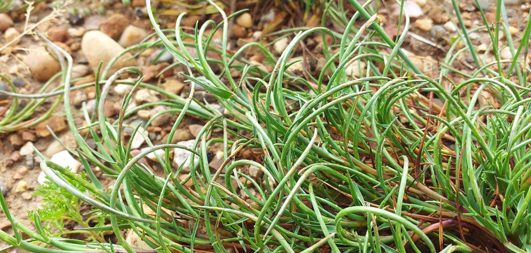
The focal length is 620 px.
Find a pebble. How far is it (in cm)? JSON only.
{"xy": [103, 51], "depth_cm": 43.2}
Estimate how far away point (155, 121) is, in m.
0.40
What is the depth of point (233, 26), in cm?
45.2
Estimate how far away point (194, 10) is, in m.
0.46
